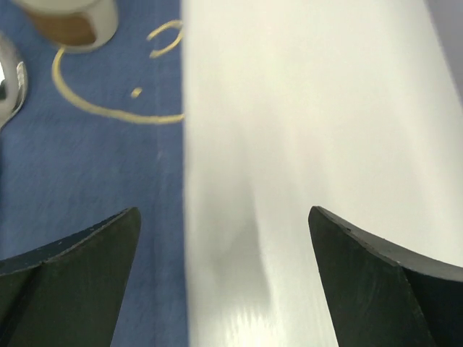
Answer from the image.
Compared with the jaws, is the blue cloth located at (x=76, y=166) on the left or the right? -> The answer is left.
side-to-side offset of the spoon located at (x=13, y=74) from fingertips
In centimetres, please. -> It comes to 15 cm left.
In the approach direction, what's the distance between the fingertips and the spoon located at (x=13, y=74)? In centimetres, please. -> Approx. 10 cm.
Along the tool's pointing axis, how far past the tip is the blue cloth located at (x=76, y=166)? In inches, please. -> 2 in or so.
